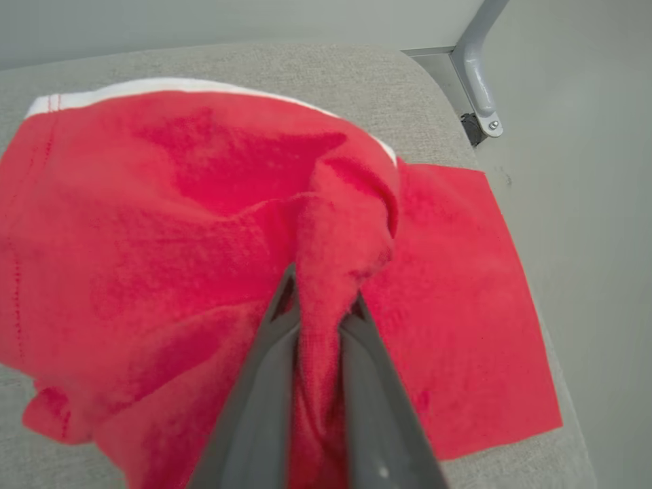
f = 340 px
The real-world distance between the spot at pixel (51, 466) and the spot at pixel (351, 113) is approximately 25.6 cm.
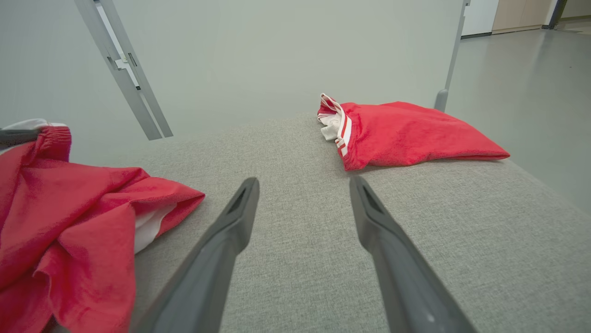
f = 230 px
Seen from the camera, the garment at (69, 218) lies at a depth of 17.6 cm.
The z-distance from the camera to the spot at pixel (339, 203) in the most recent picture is 23.6 cm.
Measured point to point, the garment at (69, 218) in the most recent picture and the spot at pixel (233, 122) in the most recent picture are 60.6 cm apart.
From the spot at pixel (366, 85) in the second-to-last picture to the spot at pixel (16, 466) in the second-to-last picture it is 29.8 cm.
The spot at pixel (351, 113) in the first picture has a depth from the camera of 23.6 cm.
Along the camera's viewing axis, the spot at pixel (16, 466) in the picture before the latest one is 13.1 cm out.
